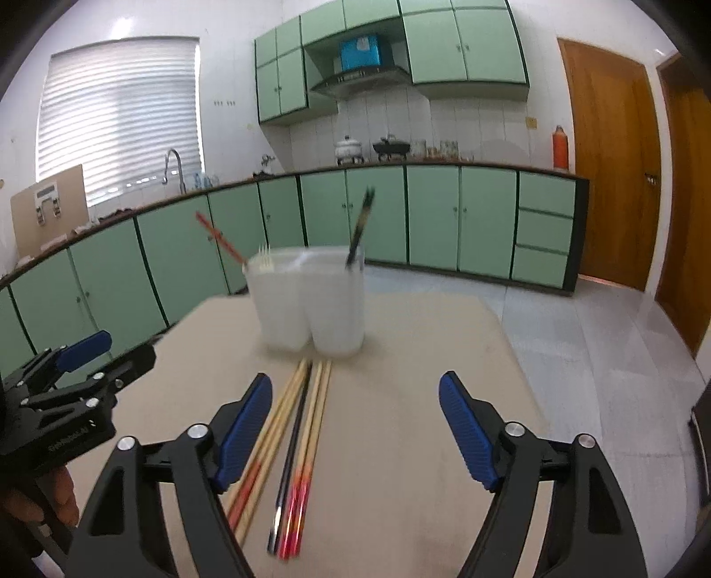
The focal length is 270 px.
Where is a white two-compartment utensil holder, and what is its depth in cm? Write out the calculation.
Position in the image: (310, 303)
Edges: (254, 305), (364, 300)
Size in the image = sqrt((364 - 254)^2 + (305 - 300)^2) = 110 px
Physical size ≈ 14.1 cm
Distance from the camera = focal length * physical size / size in the image = 270 * 14.1 / 110 = 34.6 cm
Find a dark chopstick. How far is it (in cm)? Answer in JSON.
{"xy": [361, 224], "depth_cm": 24.4}
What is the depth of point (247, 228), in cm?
173.4
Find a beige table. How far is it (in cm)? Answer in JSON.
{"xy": [400, 355], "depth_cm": 33.9}
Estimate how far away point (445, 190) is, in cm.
154.1
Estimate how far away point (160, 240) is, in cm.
121.5
